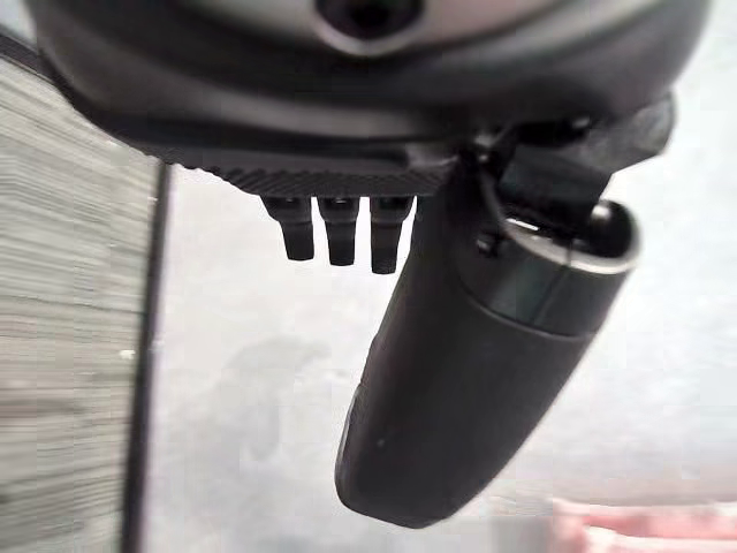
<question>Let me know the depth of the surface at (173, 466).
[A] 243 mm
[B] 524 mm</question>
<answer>[B] 524 mm</answer>
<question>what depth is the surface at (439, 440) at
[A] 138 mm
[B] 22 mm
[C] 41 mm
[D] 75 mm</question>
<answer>[D] 75 mm</answer>
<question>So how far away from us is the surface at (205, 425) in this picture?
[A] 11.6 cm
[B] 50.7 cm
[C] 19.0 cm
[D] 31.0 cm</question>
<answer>[B] 50.7 cm</answer>
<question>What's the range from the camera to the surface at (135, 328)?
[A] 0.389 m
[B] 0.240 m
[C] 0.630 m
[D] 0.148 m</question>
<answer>[C] 0.630 m</answer>
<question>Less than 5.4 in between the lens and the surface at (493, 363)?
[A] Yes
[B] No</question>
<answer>[A] Yes</answer>
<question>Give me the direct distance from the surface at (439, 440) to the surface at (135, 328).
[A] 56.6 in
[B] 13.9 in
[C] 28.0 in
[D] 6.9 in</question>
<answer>[C] 28.0 in</answer>
